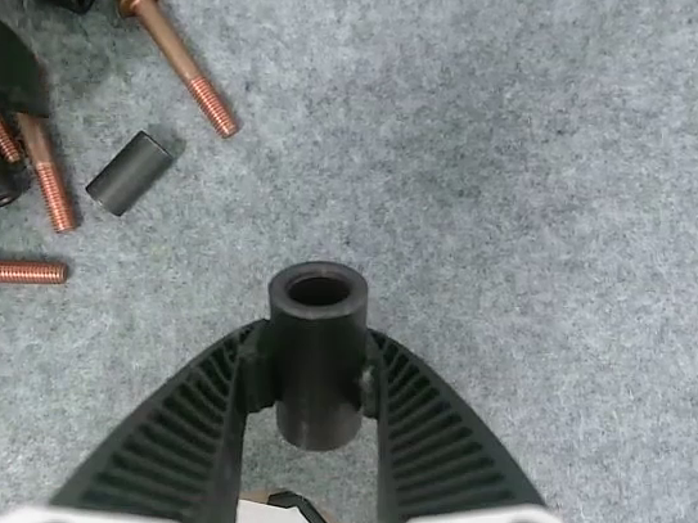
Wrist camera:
Which is the far one, the upright sleeve @ (x=318, y=350) or the point at (x=453, y=442)?
Answer:
The upright sleeve @ (x=318, y=350) is the more distant one.
how far is it the upright sleeve @ (x=318, y=350) to the point at (x=453, y=442)
Answer:
3.3 cm or so.
Is the point at (x=622, y=492) in excess of 50 cm from the lens? True or false?
Answer:
false
How far off is the point at (x=537, y=303) from whoever took this picture?
Answer:
Somewhere near 27.4 cm.
